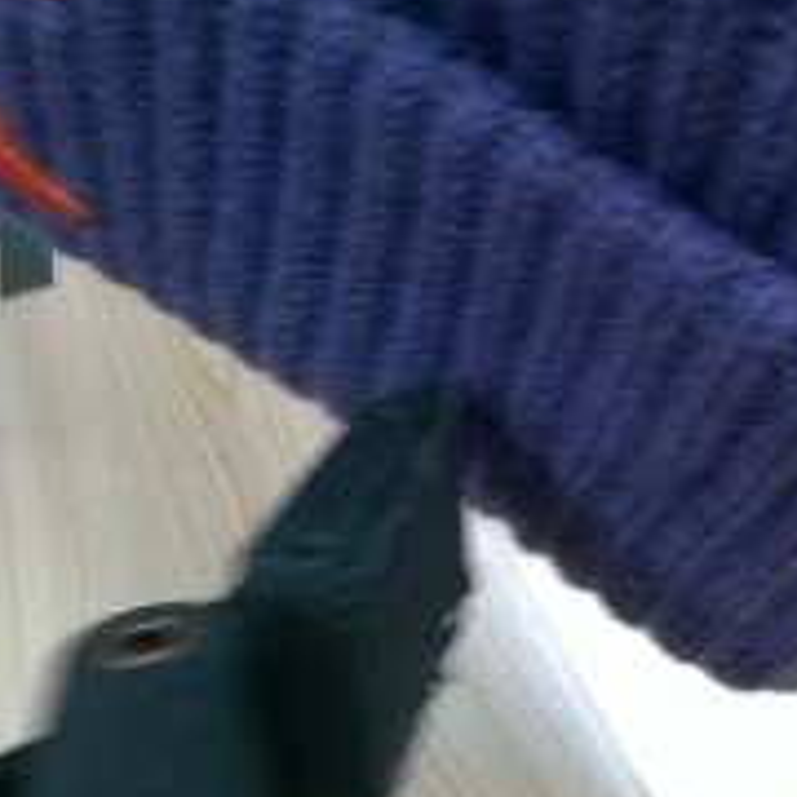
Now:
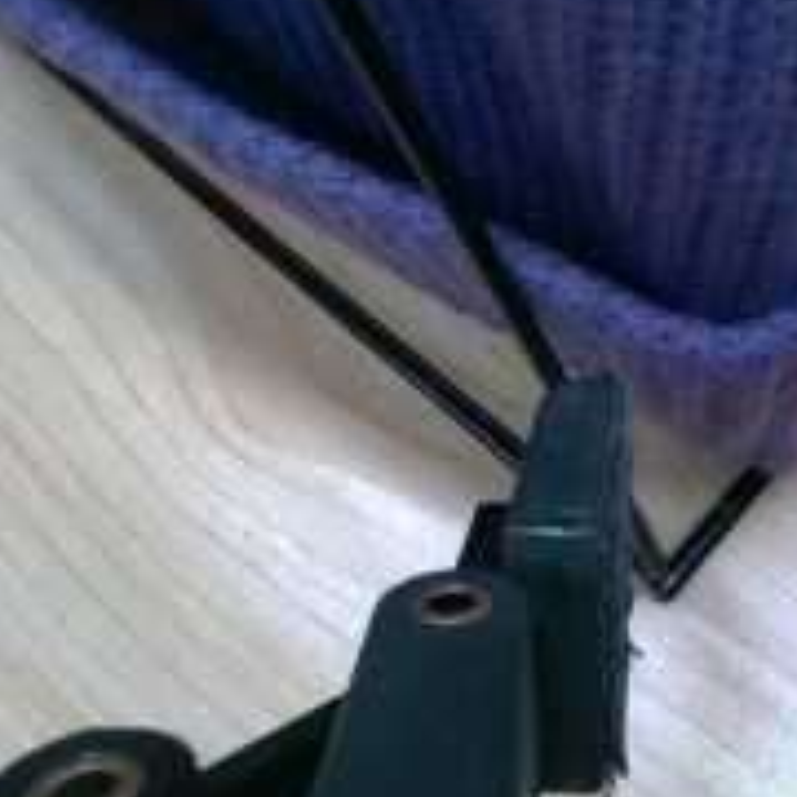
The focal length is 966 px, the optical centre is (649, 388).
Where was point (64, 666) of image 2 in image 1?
out of view
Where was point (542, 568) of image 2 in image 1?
on the gripper
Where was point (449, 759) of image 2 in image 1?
on the gripper
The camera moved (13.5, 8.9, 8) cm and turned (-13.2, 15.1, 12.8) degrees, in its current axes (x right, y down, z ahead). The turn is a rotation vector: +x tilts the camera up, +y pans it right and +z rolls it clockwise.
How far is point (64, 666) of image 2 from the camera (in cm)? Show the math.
Match in image 1: out of view, so can't triangulate
Estimated depth ≈ 14.8 cm
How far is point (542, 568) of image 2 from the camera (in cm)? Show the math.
Match in image 1: it moves with the camera, so can't triangulate
Estimated depth ≈ 7.0 cm
